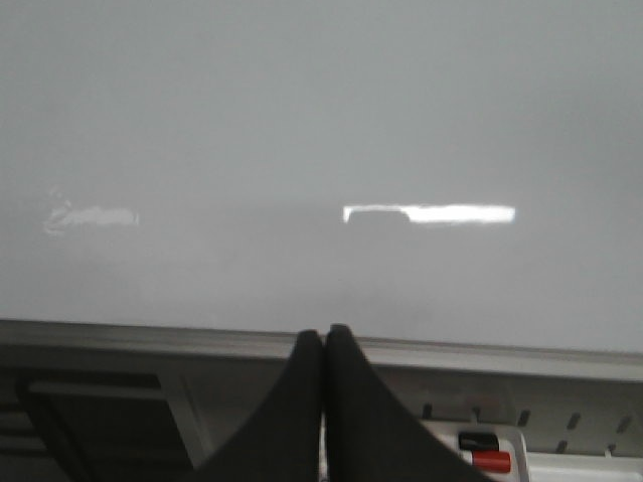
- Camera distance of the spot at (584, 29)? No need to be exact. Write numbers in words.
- twenty-nine centimetres
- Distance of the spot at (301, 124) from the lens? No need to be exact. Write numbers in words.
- thirty-two centimetres
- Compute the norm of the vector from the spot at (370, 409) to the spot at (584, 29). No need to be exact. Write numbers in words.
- thirty centimetres
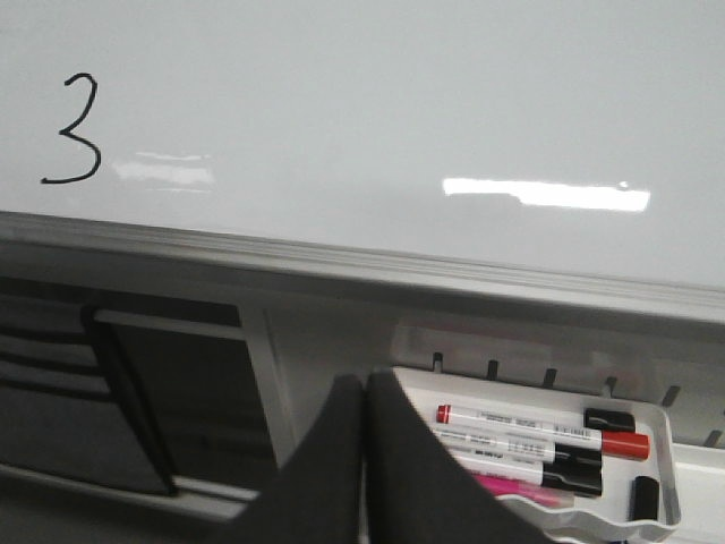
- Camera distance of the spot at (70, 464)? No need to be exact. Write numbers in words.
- sixty-three centimetres
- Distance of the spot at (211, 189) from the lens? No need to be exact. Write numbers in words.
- thirty-three centimetres
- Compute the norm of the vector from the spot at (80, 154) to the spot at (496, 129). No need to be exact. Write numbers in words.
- twenty-five centimetres
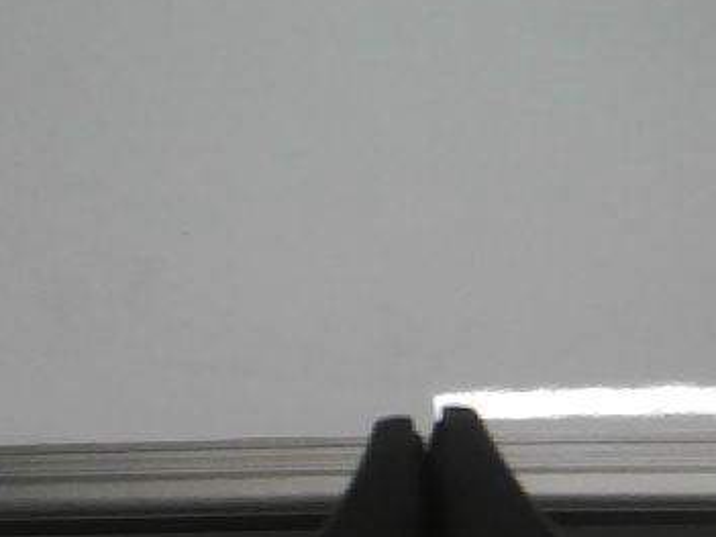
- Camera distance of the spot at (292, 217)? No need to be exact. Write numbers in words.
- thirty-one centimetres
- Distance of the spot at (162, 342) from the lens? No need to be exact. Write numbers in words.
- thirty-one centimetres
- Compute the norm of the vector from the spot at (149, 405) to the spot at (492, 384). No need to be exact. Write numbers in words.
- ten centimetres
